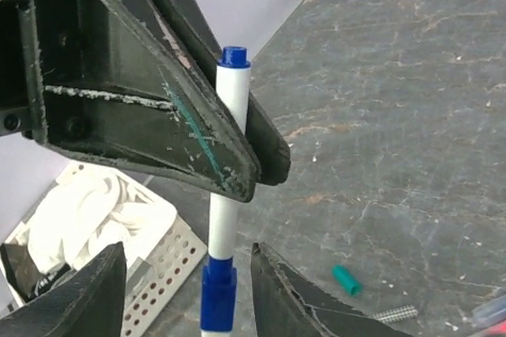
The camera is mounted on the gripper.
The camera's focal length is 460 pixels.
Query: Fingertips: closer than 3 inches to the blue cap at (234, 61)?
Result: Yes.
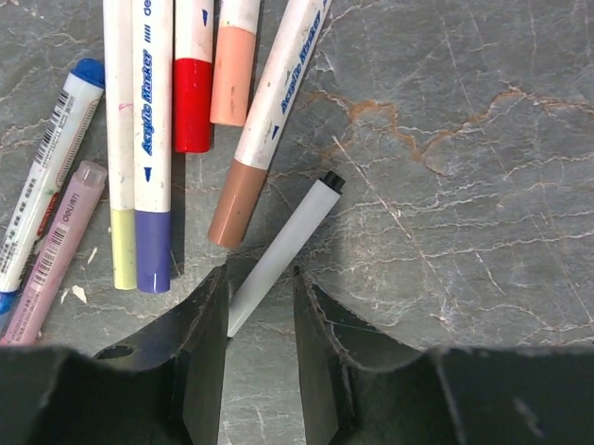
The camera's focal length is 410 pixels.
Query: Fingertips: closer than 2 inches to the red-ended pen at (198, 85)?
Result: No.
